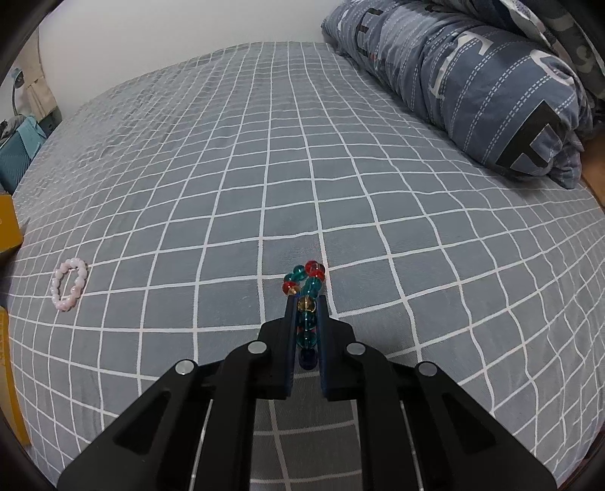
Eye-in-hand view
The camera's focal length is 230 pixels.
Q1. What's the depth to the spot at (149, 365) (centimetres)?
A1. 12 centimetres from the camera.

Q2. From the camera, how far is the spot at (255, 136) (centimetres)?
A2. Somewhere near 31 centimetres.

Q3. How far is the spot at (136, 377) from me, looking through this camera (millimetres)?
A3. Roughly 115 millimetres.

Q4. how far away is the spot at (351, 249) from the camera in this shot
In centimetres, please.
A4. Its depth is about 18 centimetres.

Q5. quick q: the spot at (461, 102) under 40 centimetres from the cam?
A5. Yep.

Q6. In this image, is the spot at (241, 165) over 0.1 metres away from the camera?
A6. Yep.

